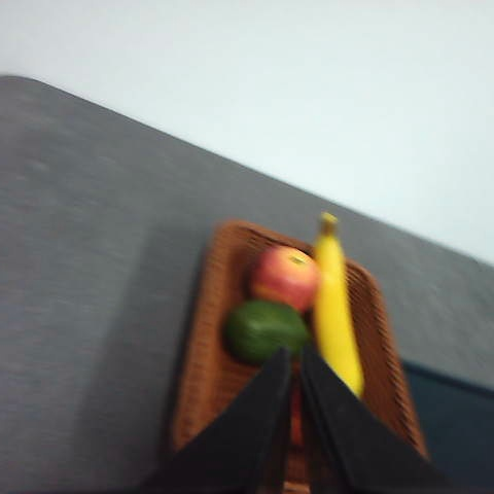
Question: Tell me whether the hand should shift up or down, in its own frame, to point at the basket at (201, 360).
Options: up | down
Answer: down

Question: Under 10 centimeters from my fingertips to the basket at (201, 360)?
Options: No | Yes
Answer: No

